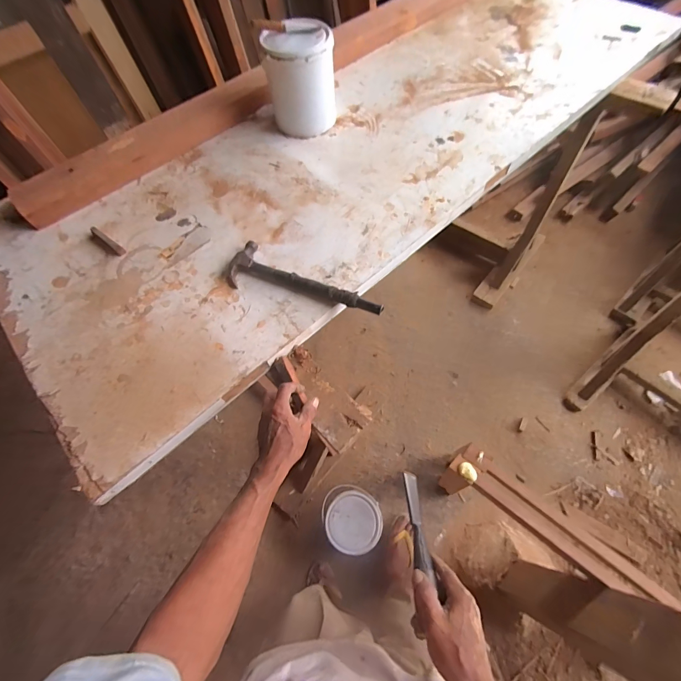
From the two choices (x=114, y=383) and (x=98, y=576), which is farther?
(x=98, y=576)

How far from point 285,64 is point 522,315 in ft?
4.571

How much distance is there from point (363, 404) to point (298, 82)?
1.101 metres

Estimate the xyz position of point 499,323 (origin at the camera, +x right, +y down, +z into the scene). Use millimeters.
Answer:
(751, -82, 1597)

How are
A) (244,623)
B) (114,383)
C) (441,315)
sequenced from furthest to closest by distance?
(441,315), (244,623), (114,383)

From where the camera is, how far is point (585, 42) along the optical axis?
1.088 metres

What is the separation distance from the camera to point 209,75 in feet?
5.180

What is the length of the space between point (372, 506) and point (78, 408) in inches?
33.93

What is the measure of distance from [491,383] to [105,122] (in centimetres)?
157.8

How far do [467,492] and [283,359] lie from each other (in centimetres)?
99.1

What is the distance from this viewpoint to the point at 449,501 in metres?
1.254

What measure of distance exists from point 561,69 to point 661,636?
1378 mm

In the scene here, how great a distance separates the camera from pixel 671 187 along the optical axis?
1737mm

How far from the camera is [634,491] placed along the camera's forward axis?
4.010 ft

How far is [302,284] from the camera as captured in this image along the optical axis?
67.2 cm

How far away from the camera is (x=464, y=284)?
1687 mm

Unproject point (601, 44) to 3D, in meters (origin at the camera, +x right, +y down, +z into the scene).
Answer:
(0.834, -0.947, 1.082)

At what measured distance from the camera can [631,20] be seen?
1135 mm

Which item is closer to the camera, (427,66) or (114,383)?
(114,383)

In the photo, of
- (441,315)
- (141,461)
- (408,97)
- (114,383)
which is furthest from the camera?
(441,315)

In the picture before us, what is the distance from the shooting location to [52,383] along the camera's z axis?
624mm

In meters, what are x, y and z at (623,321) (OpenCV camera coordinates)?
(1.283, -0.087, 1.534)

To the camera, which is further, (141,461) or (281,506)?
(281,506)
